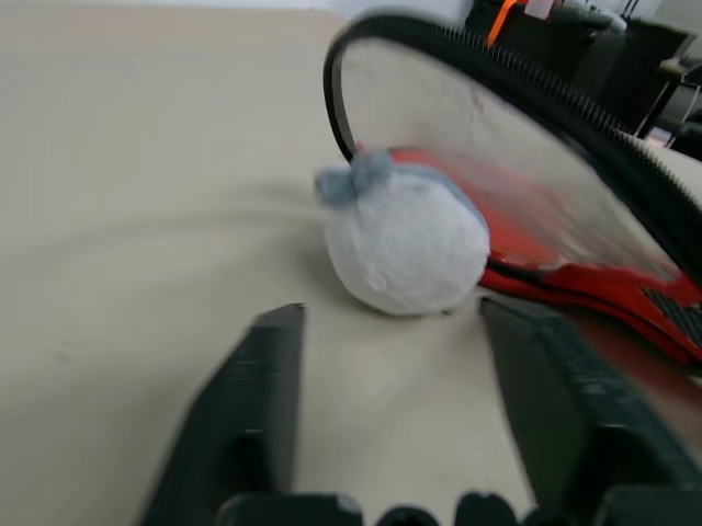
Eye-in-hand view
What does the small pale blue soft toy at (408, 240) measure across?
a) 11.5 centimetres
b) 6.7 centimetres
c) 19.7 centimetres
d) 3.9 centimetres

b) 6.7 centimetres

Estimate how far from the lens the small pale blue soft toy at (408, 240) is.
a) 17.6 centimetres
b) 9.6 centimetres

a) 17.6 centimetres

